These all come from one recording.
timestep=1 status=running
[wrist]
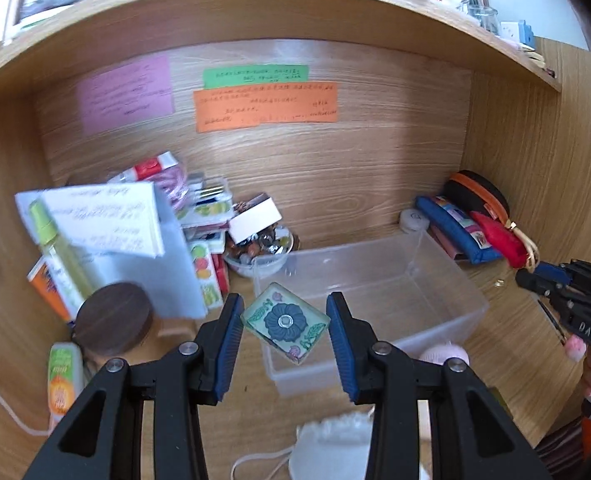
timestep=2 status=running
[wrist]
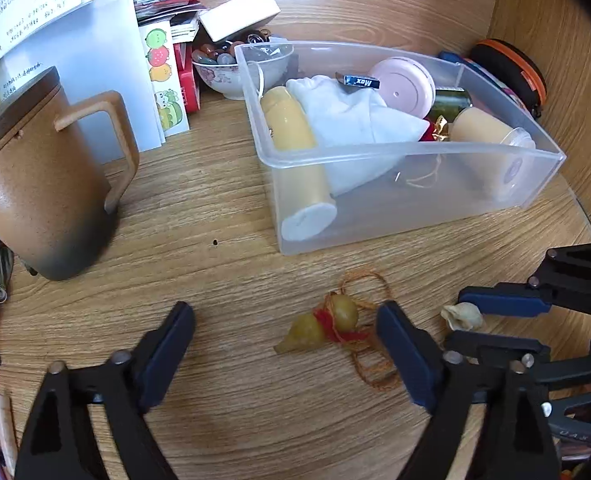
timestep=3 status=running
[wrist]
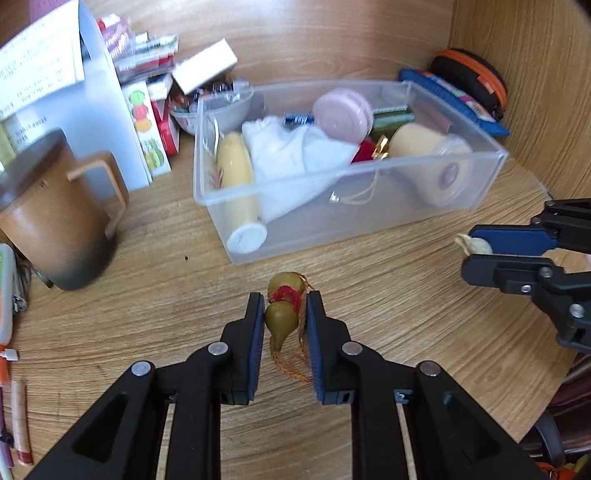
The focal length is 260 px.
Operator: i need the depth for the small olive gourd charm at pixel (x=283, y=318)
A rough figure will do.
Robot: 11 cm
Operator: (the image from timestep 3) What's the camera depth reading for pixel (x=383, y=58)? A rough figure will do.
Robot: 35 cm
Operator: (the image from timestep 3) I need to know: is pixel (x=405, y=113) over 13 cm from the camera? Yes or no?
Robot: yes
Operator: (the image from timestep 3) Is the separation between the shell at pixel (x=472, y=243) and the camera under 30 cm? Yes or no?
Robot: yes
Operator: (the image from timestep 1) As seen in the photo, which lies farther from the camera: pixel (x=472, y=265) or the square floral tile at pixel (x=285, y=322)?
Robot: pixel (x=472, y=265)
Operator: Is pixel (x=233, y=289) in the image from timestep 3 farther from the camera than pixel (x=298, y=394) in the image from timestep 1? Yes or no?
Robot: no
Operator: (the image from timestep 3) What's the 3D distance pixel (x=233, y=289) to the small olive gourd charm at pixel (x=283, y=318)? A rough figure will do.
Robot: 7 cm
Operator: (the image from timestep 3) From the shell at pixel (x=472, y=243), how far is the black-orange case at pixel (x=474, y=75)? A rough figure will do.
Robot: 36 cm
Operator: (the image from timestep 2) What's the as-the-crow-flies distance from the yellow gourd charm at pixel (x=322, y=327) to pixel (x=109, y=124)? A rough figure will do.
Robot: 14 cm
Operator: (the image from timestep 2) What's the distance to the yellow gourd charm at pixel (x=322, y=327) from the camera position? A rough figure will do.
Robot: 11 cm
